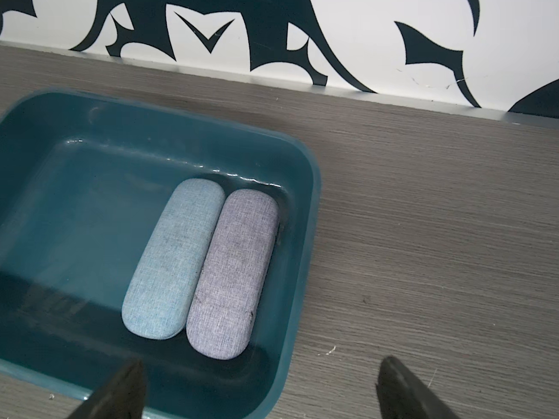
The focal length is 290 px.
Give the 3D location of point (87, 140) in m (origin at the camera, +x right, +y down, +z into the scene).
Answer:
(-0.244, -0.081, 0.352)

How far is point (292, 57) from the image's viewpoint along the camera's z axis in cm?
41.0

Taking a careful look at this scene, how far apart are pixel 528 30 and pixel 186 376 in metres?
0.498

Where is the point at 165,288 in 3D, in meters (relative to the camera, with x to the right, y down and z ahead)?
(-0.105, 0.067, 0.257)

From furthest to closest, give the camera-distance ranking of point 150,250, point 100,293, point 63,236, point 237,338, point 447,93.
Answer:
point 447,93
point 63,236
point 100,293
point 150,250
point 237,338

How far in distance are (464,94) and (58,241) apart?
55.0 cm

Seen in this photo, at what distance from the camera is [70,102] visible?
0.312 meters

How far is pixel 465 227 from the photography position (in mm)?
342

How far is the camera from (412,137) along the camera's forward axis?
1.280 feet

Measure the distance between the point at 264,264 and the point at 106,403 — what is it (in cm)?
20.0

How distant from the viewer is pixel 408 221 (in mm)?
343

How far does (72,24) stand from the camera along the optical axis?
42.1 cm

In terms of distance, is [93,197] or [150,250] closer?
[150,250]

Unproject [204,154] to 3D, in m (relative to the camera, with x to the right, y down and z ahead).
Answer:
(-0.090, -0.061, 0.335)

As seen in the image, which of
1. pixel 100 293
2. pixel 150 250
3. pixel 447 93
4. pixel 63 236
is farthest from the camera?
pixel 447 93

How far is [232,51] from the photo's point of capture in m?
0.414

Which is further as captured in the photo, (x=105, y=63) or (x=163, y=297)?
(x=105, y=63)

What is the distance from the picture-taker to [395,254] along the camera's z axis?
32.6cm

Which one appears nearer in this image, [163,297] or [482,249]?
[163,297]

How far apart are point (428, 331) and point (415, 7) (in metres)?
0.332

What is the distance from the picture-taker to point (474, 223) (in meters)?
0.343

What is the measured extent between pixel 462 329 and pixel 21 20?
720 mm

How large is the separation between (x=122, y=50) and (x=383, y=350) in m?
0.528
